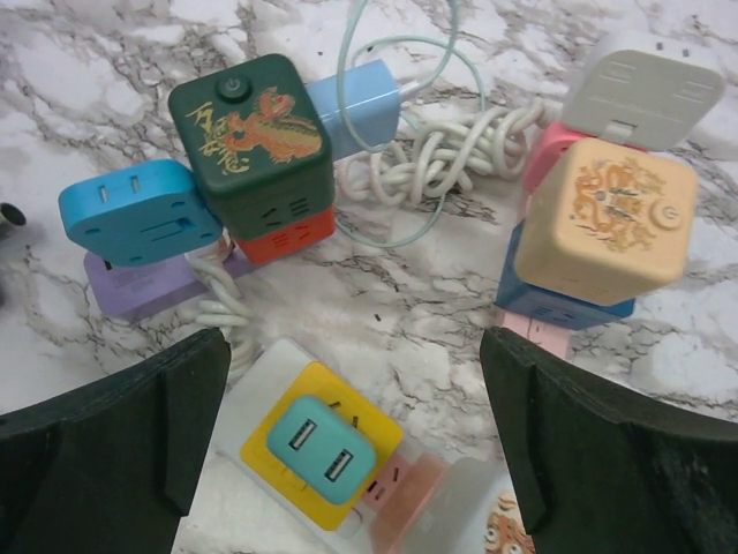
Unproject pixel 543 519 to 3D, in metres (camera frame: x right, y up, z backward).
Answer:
(0.038, -0.053, -0.099)

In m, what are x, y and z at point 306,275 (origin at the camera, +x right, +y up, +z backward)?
(-0.047, 0.003, -0.324)

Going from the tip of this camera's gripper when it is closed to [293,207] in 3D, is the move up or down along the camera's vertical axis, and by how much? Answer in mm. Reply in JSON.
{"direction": "up", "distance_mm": 53}

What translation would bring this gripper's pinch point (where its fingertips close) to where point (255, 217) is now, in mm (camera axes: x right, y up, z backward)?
(-46, 47, -55)

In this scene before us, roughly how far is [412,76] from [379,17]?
6.0cm

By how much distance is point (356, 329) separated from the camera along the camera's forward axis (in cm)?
31.7

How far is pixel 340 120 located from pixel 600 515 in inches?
7.11

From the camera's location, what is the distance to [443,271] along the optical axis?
329 millimetres

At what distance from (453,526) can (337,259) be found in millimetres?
195

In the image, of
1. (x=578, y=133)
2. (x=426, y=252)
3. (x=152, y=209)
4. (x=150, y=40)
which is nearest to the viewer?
(x=152, y=209)

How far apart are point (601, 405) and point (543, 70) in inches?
14.15

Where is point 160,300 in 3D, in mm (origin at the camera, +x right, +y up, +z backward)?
(-138, -14, -293)

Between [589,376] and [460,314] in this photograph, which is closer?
[589,376]

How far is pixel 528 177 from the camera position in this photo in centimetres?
30.0

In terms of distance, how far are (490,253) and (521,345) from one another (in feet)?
0.723

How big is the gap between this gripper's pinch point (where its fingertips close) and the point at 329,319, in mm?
171

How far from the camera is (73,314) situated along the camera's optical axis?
1.021 feet

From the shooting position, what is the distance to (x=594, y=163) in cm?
19.3

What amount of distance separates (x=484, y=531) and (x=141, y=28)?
0.421 meters

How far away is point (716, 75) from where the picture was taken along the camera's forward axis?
0.210 metres

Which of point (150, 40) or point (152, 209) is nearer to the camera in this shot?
point (152, 209)

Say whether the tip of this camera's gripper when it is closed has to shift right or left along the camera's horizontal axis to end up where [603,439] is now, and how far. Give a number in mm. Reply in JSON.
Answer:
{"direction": "right", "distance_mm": 44}

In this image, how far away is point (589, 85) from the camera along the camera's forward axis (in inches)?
9.12

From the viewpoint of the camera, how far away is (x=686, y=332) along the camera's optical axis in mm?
326

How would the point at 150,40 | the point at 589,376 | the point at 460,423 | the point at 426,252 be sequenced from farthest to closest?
1. the point at 150,40
2. the point at 426,252
3. the point at 460,423
4. the point at 589,376

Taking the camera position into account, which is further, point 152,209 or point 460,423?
point 460,423

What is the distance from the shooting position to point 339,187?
12.68 inches
